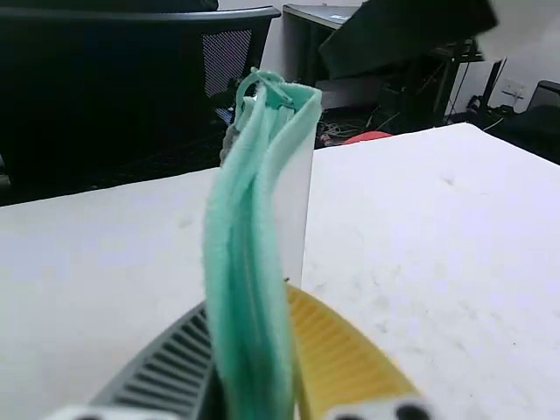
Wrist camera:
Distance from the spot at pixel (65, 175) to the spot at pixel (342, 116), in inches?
approximately 79.9 in

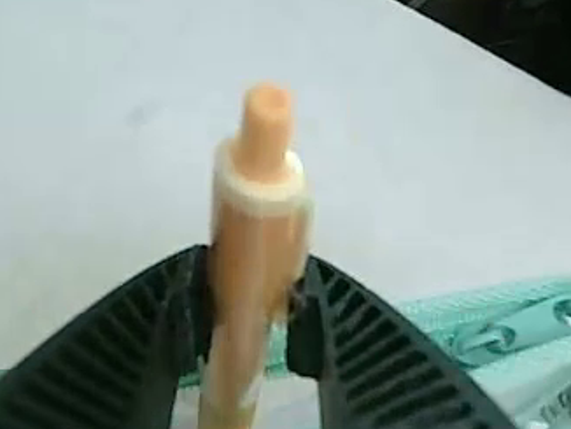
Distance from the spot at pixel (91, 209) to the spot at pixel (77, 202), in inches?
approximately 0.4 in

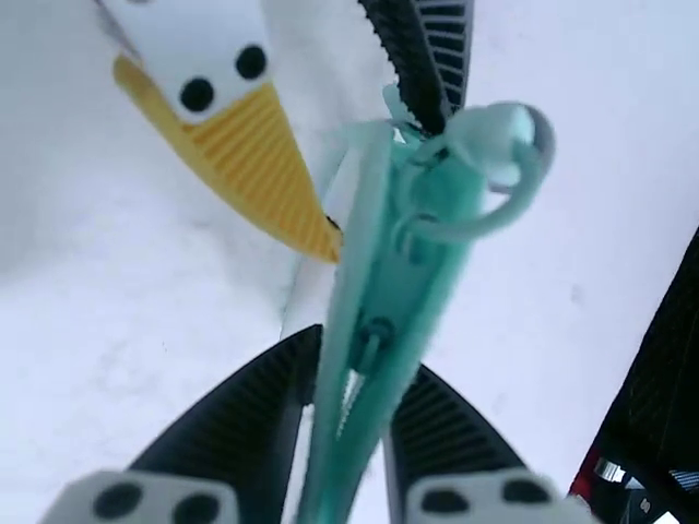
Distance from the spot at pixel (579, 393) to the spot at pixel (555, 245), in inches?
approximately 6.3 in

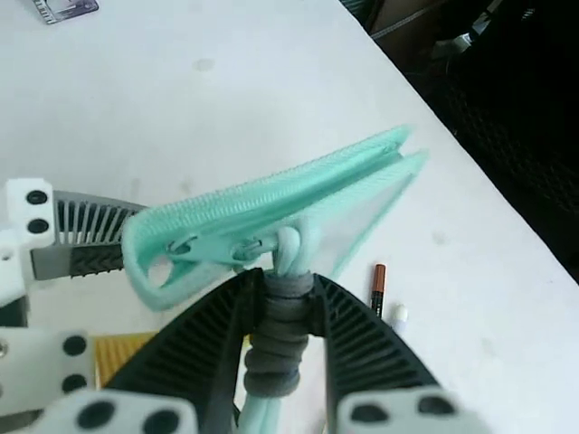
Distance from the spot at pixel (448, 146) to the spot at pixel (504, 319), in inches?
approximately 7.3 in

